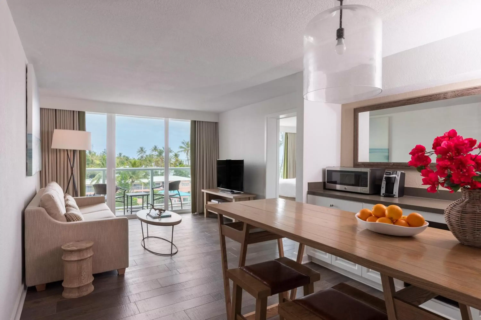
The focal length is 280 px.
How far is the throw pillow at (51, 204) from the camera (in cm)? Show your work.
Opposite edges: (53, 181), (57, 220)
True span ≈ 38.9 cm
Apparent span = √((57 − 53)² + (220 − 181)²) = 39 px
Depth = focal length × true span ÷ apparent span = 280 × 38.9 ÷ 39 = 279.3 cm
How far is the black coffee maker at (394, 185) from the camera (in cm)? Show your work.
Opposite edges: (392, 170), (392, 197)
True span ≈ 26.8 cm
Apparent span = 197 − 170 = 27 px
Depth = focal length × true span ÷ apparent span = 280 × 26.8 ÷ 27 = 277.9 cm
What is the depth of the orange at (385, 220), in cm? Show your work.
Opposite edges: (376, 220), (393, 222)
True span ≈ 7.6 cm
Apparent span = √((393 − 376)² + (222 − 220)²) = 17 px
Depth = focal length × true span ÷ apparent span = 280 × 7.6 ÷ 17 = 125.2 cm
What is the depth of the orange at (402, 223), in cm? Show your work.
Opposite edges: (393, 222), (409, 225)
True span ≈ 6.9 cm
Apparent span = √((409 − 393)² + (225 − 222)²) = 16 px
Depth = focal length × true span ÷ apparent span = 280 × 6.9 ÷ 16 = 120.8 cm
